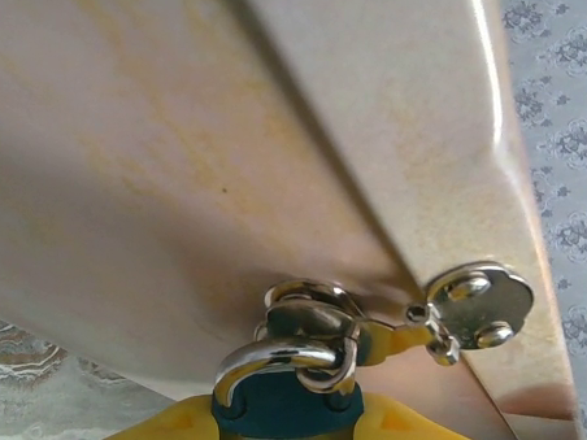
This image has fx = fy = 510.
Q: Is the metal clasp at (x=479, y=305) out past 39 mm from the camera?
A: Yep.
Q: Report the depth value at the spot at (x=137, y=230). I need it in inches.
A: Roughly 2.6 in.
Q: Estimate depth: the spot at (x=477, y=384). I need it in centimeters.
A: Roughly 9.9 cm.
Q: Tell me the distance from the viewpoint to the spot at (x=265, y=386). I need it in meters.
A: Roughly 0.082 m.
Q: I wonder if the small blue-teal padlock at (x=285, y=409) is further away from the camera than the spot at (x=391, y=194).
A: Yep.
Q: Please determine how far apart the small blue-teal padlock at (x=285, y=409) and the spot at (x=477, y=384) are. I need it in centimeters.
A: Roughly 4.2 cm.
